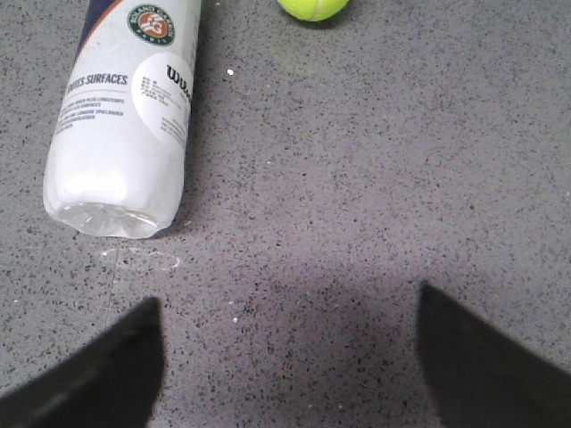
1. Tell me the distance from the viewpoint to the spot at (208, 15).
365 millimeters
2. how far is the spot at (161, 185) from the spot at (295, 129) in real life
120 millimeters
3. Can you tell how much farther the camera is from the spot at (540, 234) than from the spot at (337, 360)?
42 millimeters
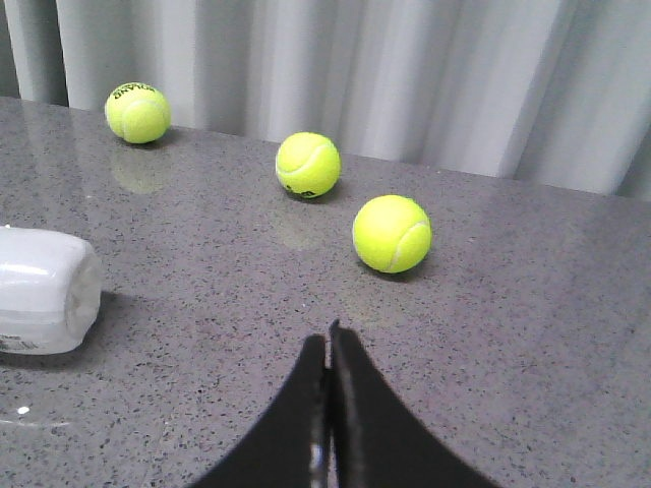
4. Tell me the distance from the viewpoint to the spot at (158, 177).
523 millimeters
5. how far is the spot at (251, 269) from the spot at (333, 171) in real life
152 millimeters
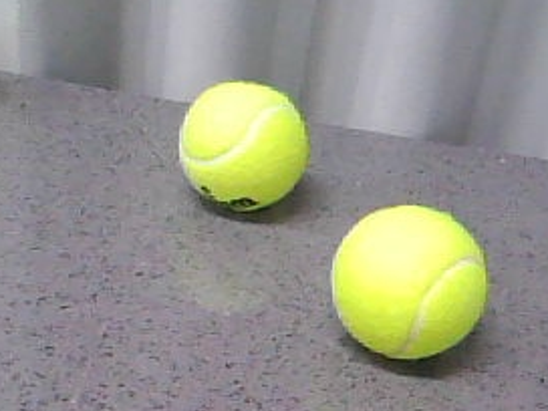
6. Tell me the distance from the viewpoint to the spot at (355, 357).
428 millimeters
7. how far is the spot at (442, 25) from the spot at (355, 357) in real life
275 millimeters
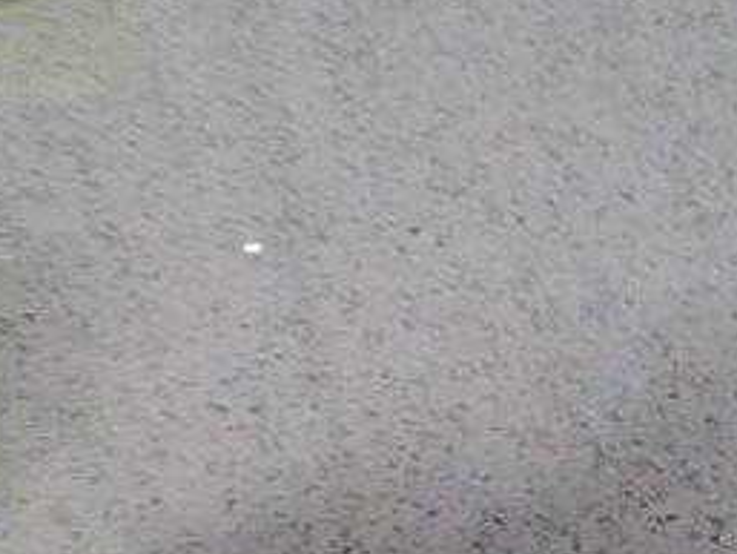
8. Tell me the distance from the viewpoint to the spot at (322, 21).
459 millimeters
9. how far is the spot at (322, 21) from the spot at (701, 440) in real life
180 millimeters
